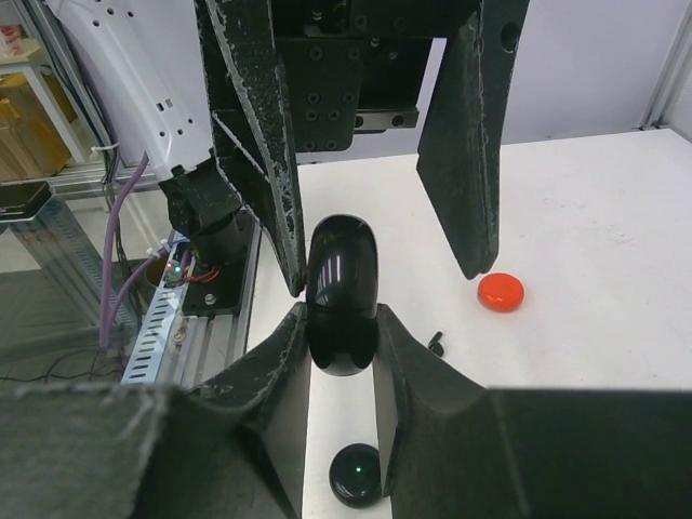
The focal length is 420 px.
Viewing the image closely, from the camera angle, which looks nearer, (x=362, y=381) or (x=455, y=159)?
(x=455, y=159)

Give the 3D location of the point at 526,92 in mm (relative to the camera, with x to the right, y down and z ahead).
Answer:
(322, -307, 755)

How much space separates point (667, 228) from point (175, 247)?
0.664 m

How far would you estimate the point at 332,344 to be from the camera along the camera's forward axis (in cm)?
12.4

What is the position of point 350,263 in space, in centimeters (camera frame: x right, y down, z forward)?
(0.1, 0.0, 12.5)

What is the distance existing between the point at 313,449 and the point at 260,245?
0.987 feet

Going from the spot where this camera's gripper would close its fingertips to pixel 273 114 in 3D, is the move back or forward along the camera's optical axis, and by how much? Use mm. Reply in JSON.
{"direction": "back", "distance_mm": 24}

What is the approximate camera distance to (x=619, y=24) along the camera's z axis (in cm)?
68.5

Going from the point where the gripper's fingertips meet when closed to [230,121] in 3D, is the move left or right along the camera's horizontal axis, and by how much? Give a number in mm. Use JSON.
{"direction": "left", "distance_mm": 42}

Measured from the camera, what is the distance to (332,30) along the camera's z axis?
0.501ft

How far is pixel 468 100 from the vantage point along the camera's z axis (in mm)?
143

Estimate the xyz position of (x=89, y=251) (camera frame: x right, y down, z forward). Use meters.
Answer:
(-0.509, -0.022, 0.822)

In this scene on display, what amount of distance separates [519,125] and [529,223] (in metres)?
0.319

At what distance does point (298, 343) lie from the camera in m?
0.107

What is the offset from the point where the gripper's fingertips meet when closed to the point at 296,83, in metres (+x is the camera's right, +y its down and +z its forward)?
(-0.018, -0.087, 0.014)

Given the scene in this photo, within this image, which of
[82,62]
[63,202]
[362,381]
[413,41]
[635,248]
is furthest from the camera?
[63,202]

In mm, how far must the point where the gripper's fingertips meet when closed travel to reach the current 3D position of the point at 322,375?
291

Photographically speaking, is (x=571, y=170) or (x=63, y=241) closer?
(x=571, y=170)

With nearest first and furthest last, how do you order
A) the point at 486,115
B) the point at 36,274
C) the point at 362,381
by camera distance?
the point at 486,115
the point at 362,381
the point at 36,274

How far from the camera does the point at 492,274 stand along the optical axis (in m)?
0.480

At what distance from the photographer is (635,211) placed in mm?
571

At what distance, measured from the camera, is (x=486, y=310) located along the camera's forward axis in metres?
0.466

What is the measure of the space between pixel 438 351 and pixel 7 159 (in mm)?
823

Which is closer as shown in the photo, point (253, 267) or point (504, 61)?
point (504, 61)

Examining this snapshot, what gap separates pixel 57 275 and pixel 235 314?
57.4 centimetres

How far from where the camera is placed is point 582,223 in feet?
1.841

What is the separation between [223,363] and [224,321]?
59mm
